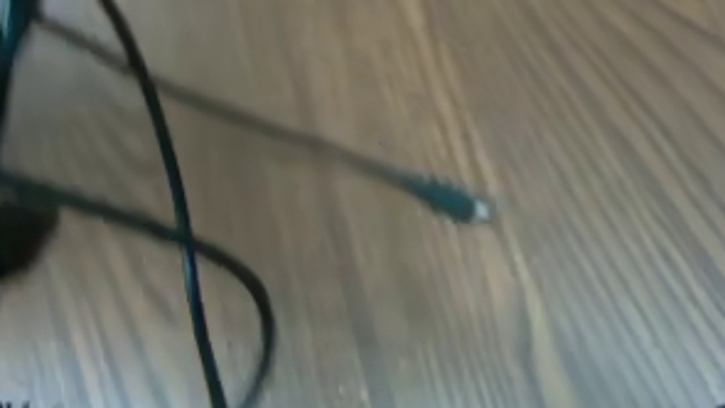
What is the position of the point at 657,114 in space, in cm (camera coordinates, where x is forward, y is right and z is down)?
(35.7, 13.4, -4.1)

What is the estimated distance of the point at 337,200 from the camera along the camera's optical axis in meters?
0.384

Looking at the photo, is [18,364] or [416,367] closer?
[416,367]

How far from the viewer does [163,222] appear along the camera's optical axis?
15.95 inches

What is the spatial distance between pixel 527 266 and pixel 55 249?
0.790 feet

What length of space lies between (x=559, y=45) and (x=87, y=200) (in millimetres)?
255

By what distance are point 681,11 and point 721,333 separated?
0.151m

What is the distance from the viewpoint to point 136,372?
1.257 feet

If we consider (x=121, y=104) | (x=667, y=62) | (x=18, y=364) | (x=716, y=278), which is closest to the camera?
(x=716, y=278)

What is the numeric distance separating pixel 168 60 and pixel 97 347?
0.157 metres

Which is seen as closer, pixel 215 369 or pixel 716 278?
pixel 716 278

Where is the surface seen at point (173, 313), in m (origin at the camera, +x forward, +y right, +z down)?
(0.388, -0.091, 0.052)

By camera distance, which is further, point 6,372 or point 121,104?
point 121,104

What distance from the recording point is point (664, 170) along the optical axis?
0.348 meters

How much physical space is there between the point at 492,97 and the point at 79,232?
8.76 inches

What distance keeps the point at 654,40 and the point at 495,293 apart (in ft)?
0.465

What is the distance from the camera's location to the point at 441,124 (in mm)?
383

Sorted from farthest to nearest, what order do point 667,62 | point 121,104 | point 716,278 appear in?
point 121,104, point 667,62, point 716,278

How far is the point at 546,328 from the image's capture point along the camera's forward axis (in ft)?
1.117

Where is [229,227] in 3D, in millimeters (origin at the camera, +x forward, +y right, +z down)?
(395, -65, 11)

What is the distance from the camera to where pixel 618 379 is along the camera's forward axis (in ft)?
1.072

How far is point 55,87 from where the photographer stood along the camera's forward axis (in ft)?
1.487

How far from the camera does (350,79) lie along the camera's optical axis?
0.404 m
